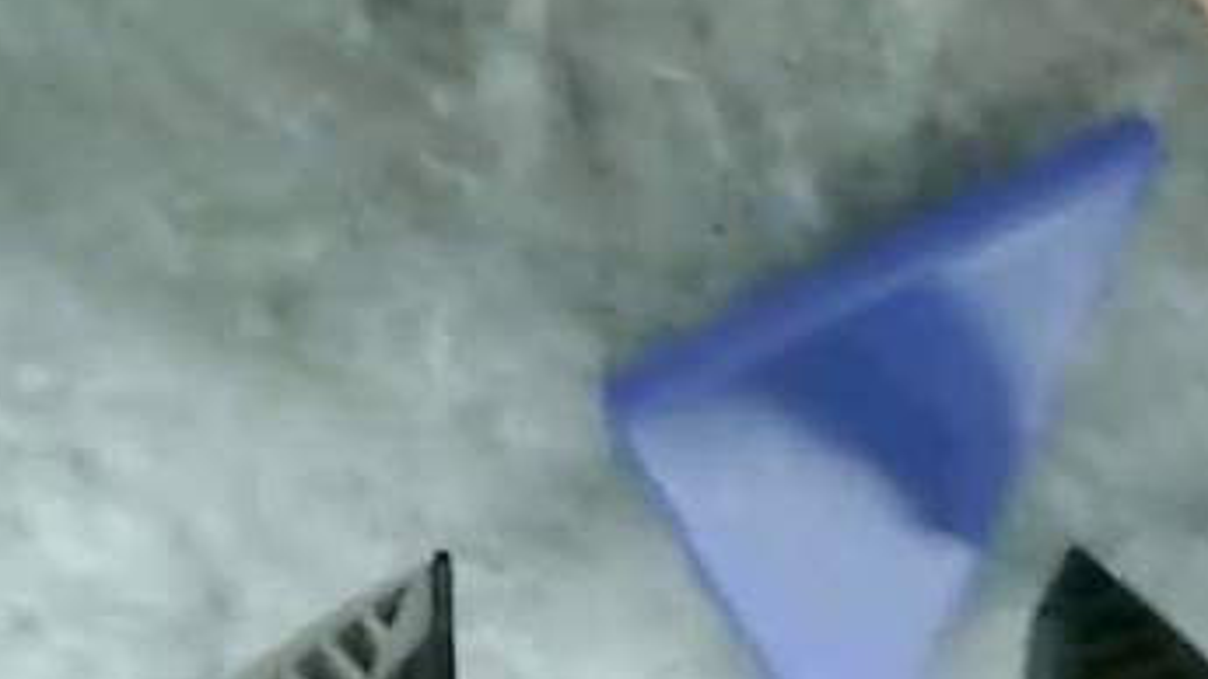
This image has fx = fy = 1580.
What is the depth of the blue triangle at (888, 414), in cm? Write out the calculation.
True size: about 3.0 cm
Edge pixels: (699, 329), (1019, 473)
Size in pixels = sqrt((1019 - 699)^2 + (473 - 329)^2) = 351 px
Depth = focal length * true size / size in pixels = 1580 * 3.0 / 351 = 13.5 cm
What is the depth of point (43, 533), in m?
0.146
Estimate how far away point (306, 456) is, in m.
0.143
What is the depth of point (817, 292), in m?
0.130
